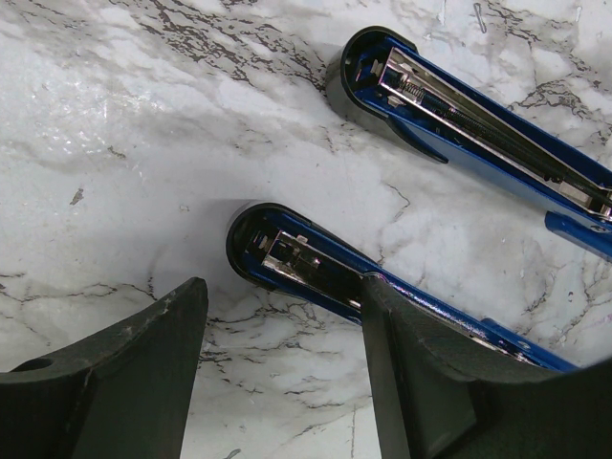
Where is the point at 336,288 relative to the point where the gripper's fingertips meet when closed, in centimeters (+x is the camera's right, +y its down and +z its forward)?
(1.9, 0.1, 0.2)

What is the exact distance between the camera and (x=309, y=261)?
0.145 m

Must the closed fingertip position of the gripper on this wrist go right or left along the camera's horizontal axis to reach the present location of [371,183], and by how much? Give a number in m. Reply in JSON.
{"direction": "right", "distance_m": 0.035}

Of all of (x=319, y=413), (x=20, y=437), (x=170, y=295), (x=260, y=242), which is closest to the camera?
(x=20, y=437)

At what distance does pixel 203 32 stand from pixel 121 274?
0.292ft

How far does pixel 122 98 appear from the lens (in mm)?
136

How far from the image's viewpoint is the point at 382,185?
174 millimetres

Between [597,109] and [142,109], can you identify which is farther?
[597,109]

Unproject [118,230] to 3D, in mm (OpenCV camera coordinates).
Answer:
(-65, 1, 143)

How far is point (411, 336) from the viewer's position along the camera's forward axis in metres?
0.090

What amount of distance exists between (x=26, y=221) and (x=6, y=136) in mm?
27

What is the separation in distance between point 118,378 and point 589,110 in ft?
0.765

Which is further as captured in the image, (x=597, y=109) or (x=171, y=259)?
(x=597, y=109)

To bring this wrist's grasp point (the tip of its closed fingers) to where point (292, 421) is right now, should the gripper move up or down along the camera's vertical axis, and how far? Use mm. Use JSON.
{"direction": "down", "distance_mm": 64}

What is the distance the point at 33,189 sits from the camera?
0.133 metres

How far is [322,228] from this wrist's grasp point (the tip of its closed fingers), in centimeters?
3.1

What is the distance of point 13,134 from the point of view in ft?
0.421

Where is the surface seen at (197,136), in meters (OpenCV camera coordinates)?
(-0.038, -0.033, 0.146)

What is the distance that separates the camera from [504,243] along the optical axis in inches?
7.93

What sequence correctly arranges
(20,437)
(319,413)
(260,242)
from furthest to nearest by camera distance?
1. (319,413)
2. (260,242)
3. (20,437)

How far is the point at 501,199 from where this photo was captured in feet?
0.642

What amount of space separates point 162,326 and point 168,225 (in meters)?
0.058

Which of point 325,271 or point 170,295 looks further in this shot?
point 325,271

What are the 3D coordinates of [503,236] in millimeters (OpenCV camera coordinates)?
(96, 4, 200)

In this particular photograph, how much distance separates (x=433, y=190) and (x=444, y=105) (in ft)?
0.146

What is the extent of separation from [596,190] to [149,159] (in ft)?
0.617

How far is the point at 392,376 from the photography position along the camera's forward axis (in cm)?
9.9
